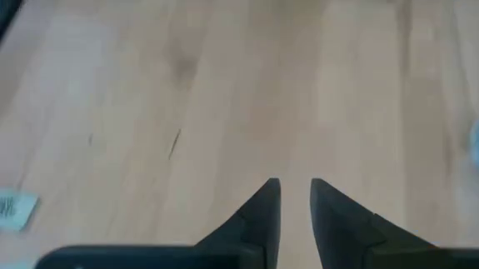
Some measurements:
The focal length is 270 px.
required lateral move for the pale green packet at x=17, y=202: Left
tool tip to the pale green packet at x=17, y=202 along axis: 5.0 in
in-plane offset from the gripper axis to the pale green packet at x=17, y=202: Left: 9.9 in; down: 3.3 in
